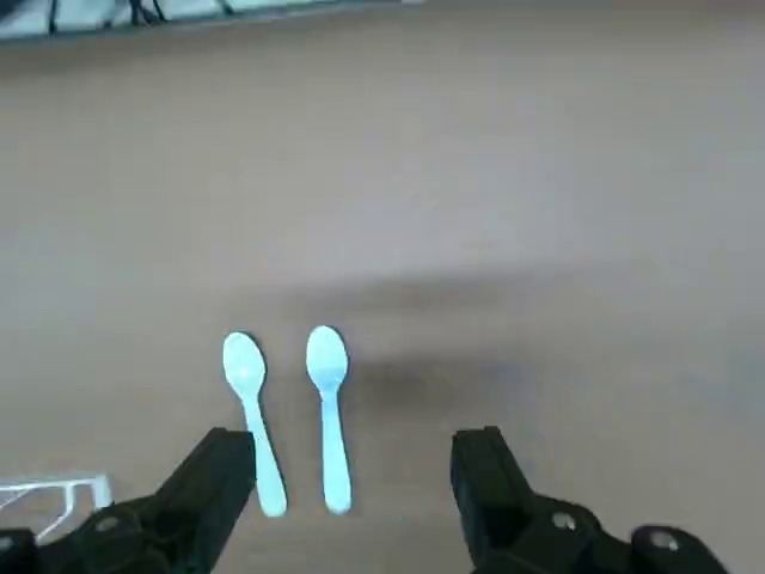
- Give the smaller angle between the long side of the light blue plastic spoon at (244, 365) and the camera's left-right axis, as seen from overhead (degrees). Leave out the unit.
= 82
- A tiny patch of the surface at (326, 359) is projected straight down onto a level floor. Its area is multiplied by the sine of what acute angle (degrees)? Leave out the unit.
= 88
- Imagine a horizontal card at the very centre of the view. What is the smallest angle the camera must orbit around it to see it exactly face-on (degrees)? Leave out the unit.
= 5
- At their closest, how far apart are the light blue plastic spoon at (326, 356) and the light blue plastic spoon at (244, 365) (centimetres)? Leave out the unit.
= 3
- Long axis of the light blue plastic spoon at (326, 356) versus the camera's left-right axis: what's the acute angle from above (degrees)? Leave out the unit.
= 89
